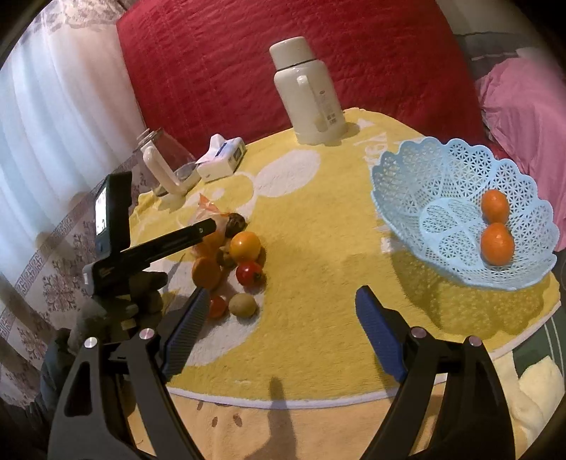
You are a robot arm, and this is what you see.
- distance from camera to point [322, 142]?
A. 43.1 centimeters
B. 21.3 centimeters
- A
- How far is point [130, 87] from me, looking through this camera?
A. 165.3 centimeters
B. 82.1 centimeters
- B
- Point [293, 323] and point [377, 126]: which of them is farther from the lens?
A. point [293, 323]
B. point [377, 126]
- B
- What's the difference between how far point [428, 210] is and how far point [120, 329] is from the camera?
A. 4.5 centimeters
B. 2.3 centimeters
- A
